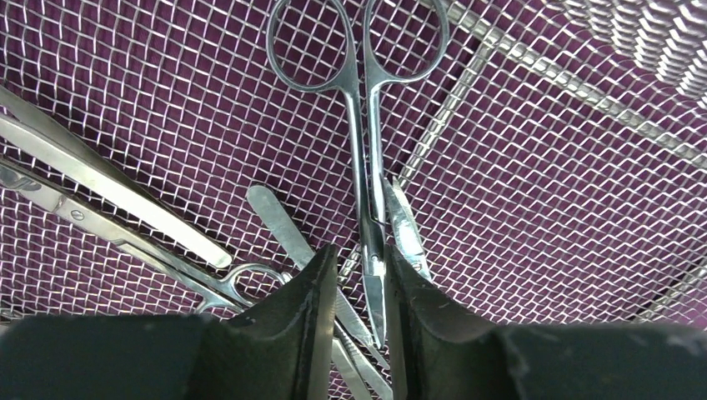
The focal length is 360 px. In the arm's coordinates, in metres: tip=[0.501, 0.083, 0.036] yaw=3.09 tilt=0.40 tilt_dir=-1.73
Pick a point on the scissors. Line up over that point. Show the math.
Scissors: at (369, 196)
Spot straight below the gripper: (359, 246)
Offset right in the image ≈ 0.004 m
Offset up in the image ≈ 0.022 m
Image right, in the arm's axes = (cos(yaw), sin(yaw)) = (cos(3.09), sin(3.09)) = (-0.999, 0.052)
Image up, in the arm's axes = (-sin(yaw), cos(yaw)) = (-0.052, -0.999)
Move = offset right · image right + offset up · image up = 0.004 · (-0.999, 0.052) + 0.022 · (-0.052, -0.999) = (-0.005, -0.022) m
New position = tip + move = (0.501, 0.083) + (-0.005, -0.022) = (0.496, 0.061) m
Distance to move = √((-0.005)² + (-0.022)²) = 0.023 m
Already lined up (within 0.02 m)? 0.023 ≥ 0.02, so no
